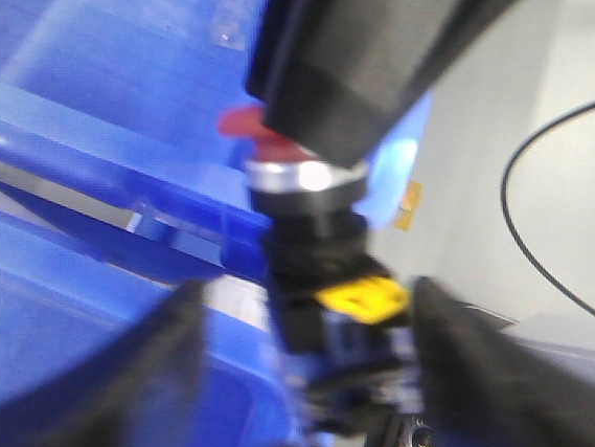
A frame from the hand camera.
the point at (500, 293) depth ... 1219 millimeters
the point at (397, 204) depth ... 227 millimeters
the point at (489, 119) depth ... 1346 millimeters
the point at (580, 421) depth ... 62 millimeters
